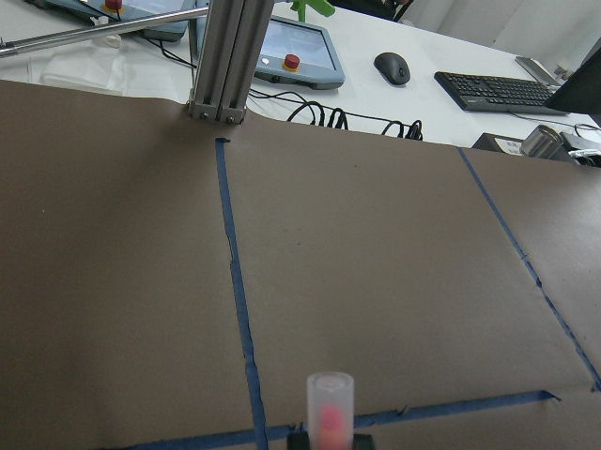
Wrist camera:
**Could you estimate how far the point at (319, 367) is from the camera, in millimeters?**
Maybe 387 millimeters.

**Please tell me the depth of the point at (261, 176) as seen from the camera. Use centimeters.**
Estimated at 52 centimeters.

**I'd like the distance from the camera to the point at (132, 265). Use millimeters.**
The depth is 390 millimeters.

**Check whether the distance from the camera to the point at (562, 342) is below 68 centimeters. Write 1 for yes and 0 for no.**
1

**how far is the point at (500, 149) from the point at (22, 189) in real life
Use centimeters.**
78 centimeters or so.

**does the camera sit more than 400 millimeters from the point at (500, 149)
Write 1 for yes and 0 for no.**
1

